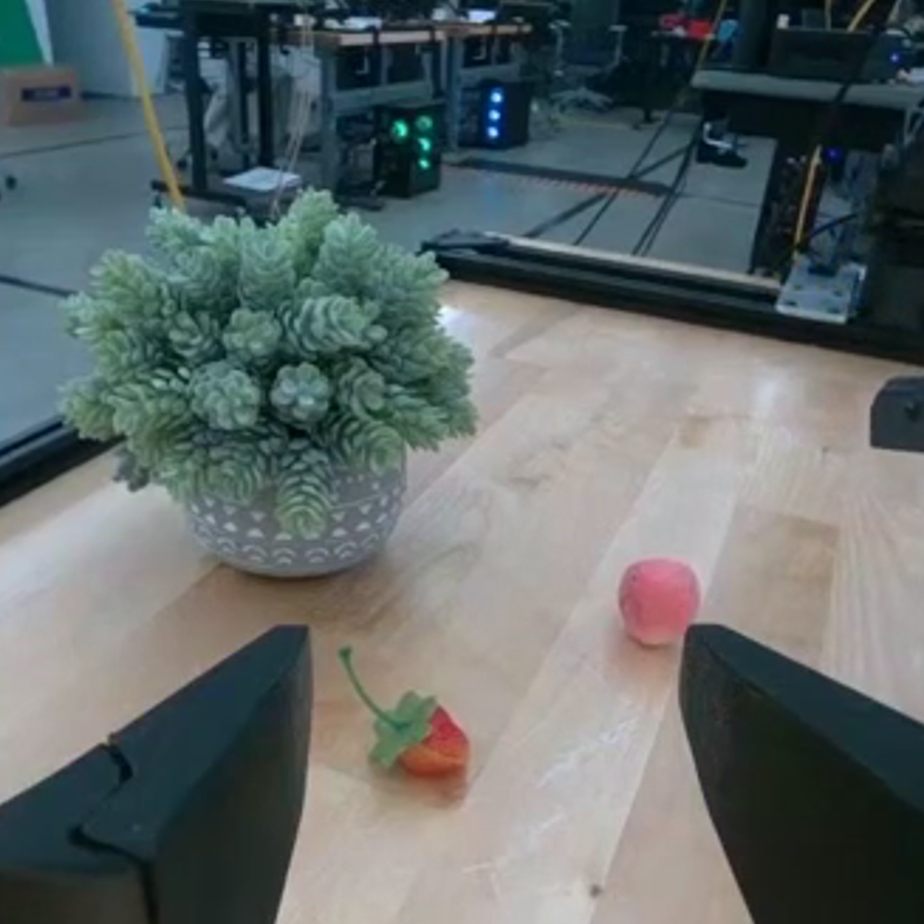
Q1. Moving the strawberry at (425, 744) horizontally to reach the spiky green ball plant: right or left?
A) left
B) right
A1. A

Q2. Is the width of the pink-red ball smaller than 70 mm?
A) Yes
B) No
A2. A

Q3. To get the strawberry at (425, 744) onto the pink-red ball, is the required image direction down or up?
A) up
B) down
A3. A

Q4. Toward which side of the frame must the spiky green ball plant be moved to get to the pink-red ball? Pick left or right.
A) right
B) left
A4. A

